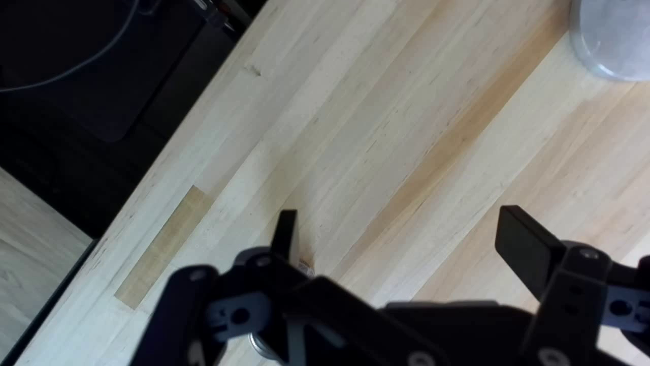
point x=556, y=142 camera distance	43.8 centimetres
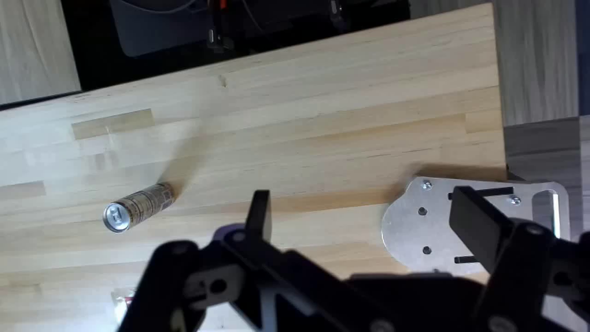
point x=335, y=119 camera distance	58.0 centimetres
